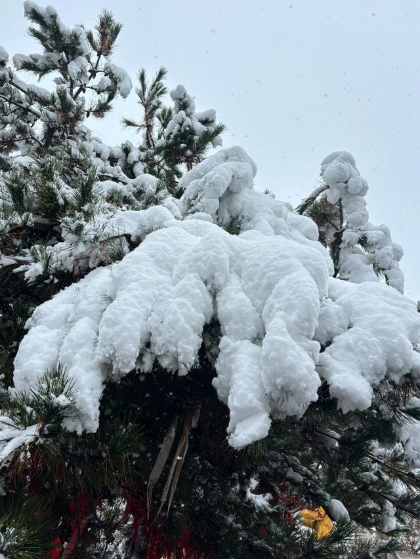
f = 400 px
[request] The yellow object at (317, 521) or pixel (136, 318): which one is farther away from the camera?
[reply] The yellow object at (317, 521).
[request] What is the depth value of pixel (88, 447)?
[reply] Roughly 105.2 centimetres.
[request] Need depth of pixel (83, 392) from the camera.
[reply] Roughly 98.6 centimetres.
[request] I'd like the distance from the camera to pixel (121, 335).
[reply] Roughly 102.8 centimetres.
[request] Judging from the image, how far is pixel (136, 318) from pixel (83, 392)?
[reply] Roughly 22.1 centimetres.
